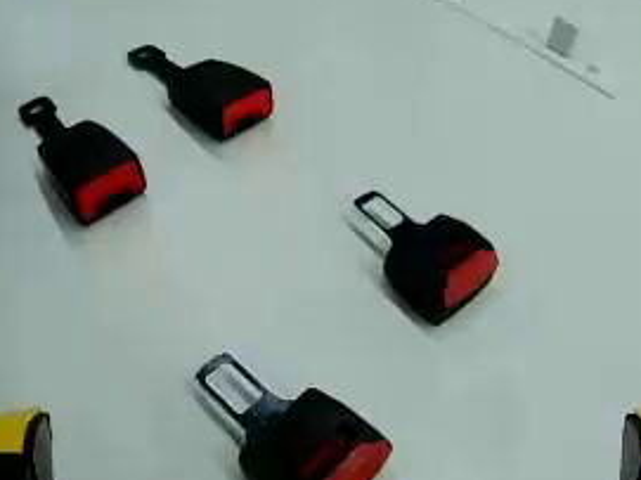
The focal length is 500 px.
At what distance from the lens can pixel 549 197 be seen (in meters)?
0.355

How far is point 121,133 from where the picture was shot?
1.123 feet

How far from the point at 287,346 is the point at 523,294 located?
0.148 metres

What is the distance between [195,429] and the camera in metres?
0.217

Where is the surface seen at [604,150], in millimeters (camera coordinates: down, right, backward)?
(-80, 266, -412)

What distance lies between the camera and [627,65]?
56.6cm

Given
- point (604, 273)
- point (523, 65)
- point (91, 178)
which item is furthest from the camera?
point (523, 65)

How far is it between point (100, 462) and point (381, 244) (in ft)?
0.655

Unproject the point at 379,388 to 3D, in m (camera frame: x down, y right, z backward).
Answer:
(0.075, 0.030, -0.243)

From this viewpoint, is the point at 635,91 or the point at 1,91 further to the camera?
the point at 635,91

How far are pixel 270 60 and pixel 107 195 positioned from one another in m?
0.217

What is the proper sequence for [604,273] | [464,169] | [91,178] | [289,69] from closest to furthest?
[91,178] < [604,273] < [464,169] < [289,69]

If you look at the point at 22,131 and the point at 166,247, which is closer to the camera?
the point at 166,247

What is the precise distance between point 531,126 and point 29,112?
1.402 feet

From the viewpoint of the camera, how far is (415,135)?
0.381 m

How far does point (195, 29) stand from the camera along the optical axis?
0.454 m

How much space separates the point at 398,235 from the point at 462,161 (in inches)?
4.65

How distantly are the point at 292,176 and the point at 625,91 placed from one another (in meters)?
0.448

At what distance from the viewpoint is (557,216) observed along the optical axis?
341 millimetres

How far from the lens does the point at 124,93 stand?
0.375 meters

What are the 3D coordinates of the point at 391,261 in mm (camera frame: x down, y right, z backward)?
(12, 39, -274)

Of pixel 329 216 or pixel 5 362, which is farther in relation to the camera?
pixel 329 216

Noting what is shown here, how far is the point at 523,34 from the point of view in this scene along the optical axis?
55.3 centimetres
